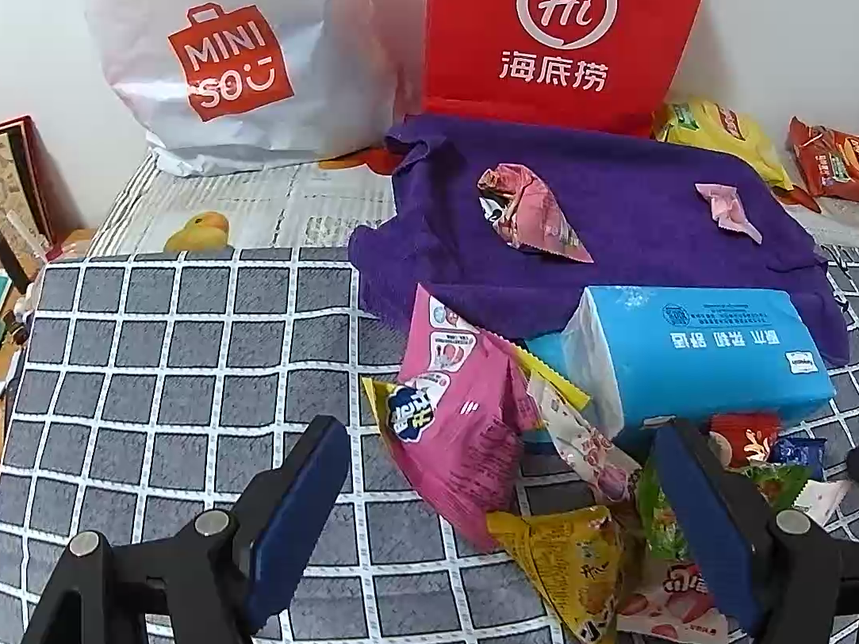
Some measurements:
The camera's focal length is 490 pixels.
Prompt: After spinning the image a half circle, would the purple cloth located at column 630, row 221 lie left or right of centre?
Response: left

Prompt: Suppose I mirror this picture across its vertical axis. Would the yellow triangular pack located at column 574, row 570 then appear on the right or left?
Response: left

